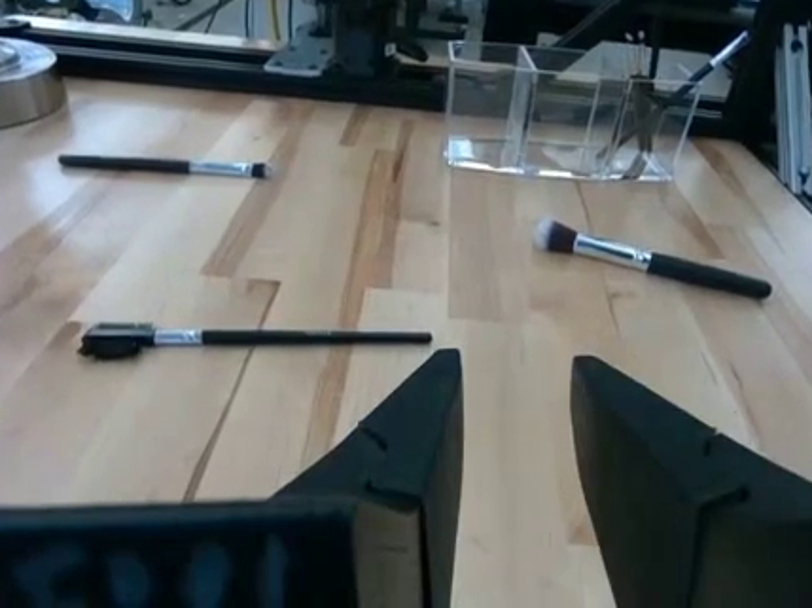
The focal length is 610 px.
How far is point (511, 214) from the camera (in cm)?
42.2
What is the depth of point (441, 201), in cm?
42.5
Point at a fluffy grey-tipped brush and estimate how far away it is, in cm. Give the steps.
Pixel: (559, 239)
Endpoints: (535, 231), (770, 290)
Span in pixels = sqrt((770 - 535)^2 + (290 - 231)^2) = 242 px
Actual span: about 14.4 cm
Depth = focal length * actual span / span in pixels = 610 * 14.4 / 242 = 36.3 cm
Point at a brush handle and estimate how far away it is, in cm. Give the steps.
Pixel: (672, 268)
Endpoints: (649, 262), (768, 293)
Span in pixels = sqrt((768 - 649)^2 + (293 - 262)^2) = 123 px
Actual span: about 7.2 cm
Depth = focal length * actual span / span in pixels = 610 * 7.2 / 123 = 35.7 cm
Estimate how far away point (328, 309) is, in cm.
30.7
